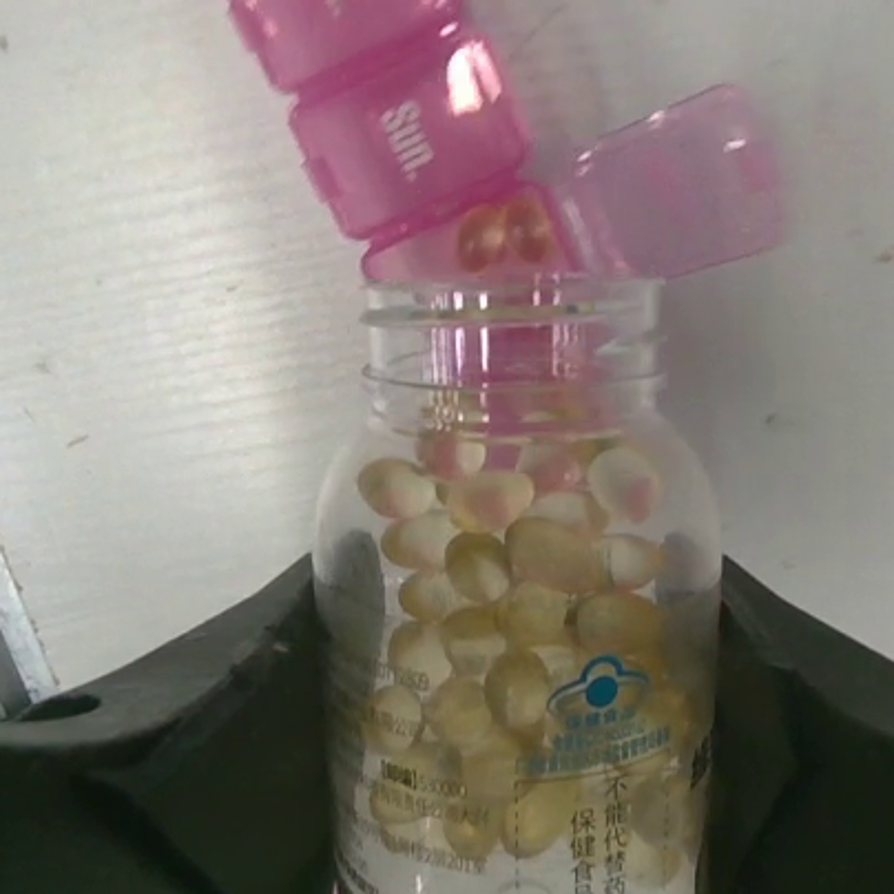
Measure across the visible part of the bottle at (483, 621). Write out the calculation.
Actual size ≈ 4.7 cm
Edge pixels: (324, 621), (715, 621)
Apparent size = 715 - 324 = 391 px
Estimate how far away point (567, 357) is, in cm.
8.9
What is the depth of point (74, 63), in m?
0.17
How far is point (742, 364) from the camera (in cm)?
19.2
